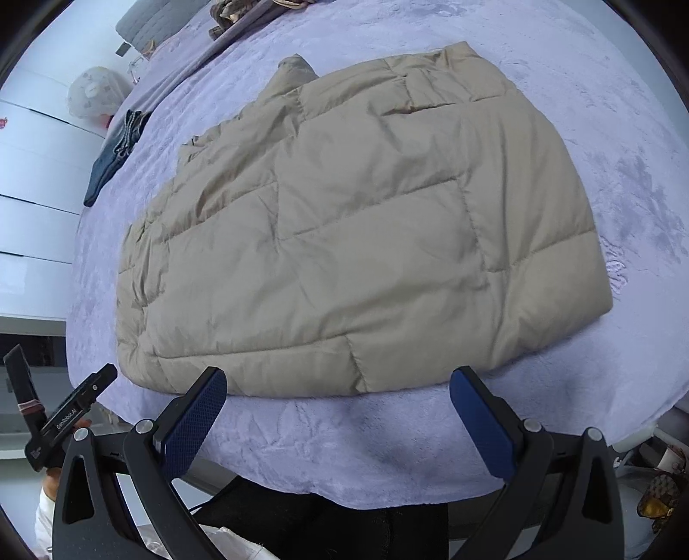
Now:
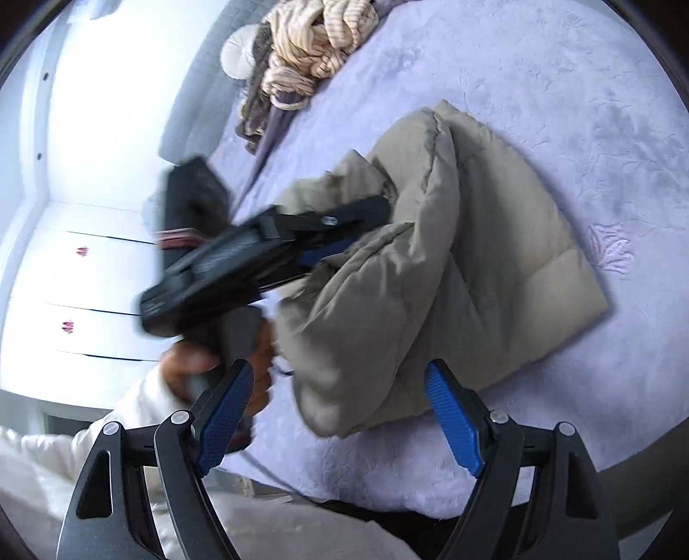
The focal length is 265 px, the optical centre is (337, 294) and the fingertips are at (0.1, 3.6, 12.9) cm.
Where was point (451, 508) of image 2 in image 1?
[377, 503]
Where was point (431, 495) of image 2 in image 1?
[353, 486]
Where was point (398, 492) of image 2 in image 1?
[307, 476]
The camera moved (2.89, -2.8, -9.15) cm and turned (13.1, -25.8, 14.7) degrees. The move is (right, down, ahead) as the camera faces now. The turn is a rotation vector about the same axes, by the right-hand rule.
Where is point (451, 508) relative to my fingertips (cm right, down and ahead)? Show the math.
In image 1: (377, 503)
Lens distortion: noticeable, but triangulation still works here
Corrected for the turn = (377, 503) rotated by (-13.1, 25.8, -14.7) degrees = (663, 673)
Disparity in x = 663 - 451 = 212 px
Pixels from centre = 663 - 337 = 326 px
Depth = (focal length * move right - pixels from centre * move ahead) / disparity = (265 * 2.89 - 326 * (-9.15)) / 212 = (765.85 - (-2982.9)) / 212 = 3748.75 / 212 = 17.7 cm
Right of the camera ≈ 11.1 cm
Down from the camera ≈ 21.0 cm
Offset = (right, down, depth) - fingertips = (11.1, 21.0, 17.7) - (0.1, 3.6, 12.9) = (11.0, 17.4, 4.8) cm
Is that point where the fingertips would close? no
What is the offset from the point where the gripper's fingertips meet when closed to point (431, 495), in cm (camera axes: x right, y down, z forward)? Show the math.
In image 1: (353, 486)
Lens distortion: noticeable, but triangulation still works here
Corrected for the turn = (353, 486) rotated by (-13.1, 25.8, -14.7) degrees = (599, 628)
Disparity in x = 599 - 431 = 168 px
Pixels from centre = 599 - 337 = 262 px
Depth = (focal length * move right - pixels from centre * move ahead) / disparity = (265 * 2.89 - 262 * (-9.15)) / 168 = (765.85 - (-2397.3)) / 168 = 3163.15 / 168 = 18.8 cm
Right of the camera ≈ 9.0 cm
Down from the camera ≈ 19.3 cm
Offset = (right, down, depth) - fingertips = (9.0, 19.3, 18.8) - (0.1, 3.6, 12.9) = (8.9, 15.7, 5.9) cm
Is that point where the fingertips would close? no
